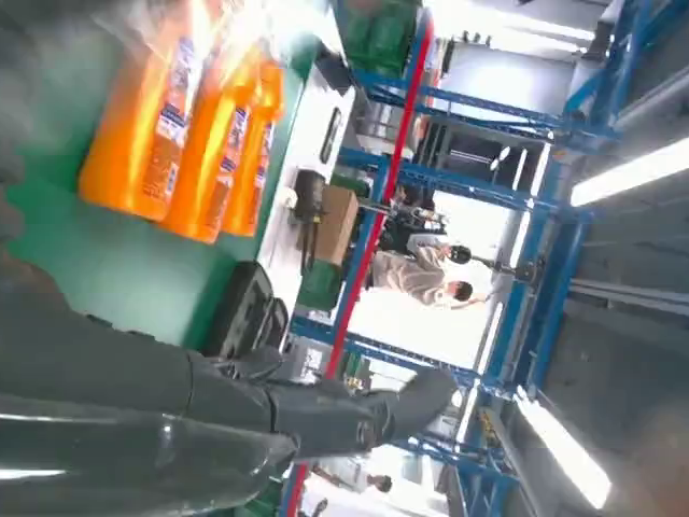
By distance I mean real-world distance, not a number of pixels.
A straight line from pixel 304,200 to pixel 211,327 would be 0.429 m long.
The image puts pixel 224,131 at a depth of 0.564 m.
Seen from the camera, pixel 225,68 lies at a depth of 0.542 m.
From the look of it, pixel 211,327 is 0.853 m from the camera.
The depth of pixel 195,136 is 0.548 m.
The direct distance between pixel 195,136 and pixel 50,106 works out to 0.182 m.
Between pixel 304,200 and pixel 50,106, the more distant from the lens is pixel 304,200.
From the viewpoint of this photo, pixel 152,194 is 0.437 m away.
